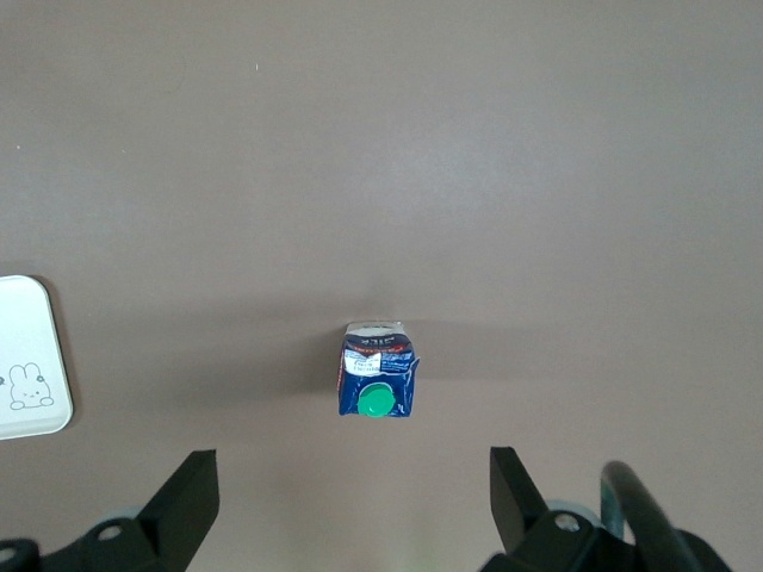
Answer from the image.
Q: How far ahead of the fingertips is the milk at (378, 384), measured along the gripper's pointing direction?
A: Close to 25.7 centimetres.
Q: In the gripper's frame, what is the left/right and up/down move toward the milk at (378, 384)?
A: It's 0.8 centimetres to the right and 5.9 centimetres down.
